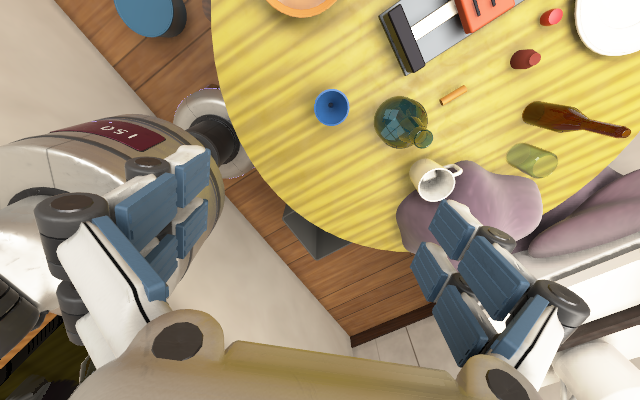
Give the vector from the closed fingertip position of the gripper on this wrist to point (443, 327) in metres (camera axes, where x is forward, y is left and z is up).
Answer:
(-0.026, -0.055, -0.050)

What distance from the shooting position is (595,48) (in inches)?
23.58

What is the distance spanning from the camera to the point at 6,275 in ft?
1.034

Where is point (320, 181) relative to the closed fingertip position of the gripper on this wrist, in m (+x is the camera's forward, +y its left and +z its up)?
(0.611, -0.001, 0.059)

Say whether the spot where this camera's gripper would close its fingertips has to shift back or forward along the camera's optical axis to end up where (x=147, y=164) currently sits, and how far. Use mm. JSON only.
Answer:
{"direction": "back", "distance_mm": 49}

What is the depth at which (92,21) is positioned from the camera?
1.212 m

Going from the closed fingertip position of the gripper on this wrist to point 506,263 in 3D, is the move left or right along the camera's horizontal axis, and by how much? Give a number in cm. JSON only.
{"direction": "right", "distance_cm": 6.7}

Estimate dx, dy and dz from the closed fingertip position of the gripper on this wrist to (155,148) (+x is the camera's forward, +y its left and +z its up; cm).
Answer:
(33.8, 29.6, 10.0)

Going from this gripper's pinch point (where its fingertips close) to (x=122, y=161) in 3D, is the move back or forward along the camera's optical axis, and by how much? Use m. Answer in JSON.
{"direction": "forward", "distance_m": 0.262}

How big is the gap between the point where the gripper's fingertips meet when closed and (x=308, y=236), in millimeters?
1283

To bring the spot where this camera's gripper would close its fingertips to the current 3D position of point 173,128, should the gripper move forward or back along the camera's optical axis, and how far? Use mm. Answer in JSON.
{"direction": "forward", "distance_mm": 432}

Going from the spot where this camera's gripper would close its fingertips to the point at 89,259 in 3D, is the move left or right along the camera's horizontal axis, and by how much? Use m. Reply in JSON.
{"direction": "left", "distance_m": 0.054}

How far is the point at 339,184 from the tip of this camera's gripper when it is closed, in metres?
0.621

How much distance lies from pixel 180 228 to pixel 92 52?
1.614 meters

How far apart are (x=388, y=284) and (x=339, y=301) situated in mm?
380

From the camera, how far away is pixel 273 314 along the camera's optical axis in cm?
143.2

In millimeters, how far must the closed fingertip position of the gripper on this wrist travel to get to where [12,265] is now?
406

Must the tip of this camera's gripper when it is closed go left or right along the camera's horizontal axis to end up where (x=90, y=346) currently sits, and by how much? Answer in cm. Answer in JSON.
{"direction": "left", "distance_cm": 6.4}

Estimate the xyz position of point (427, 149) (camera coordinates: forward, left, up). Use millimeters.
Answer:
(722, -286, 134)

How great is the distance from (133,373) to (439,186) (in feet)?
2.501
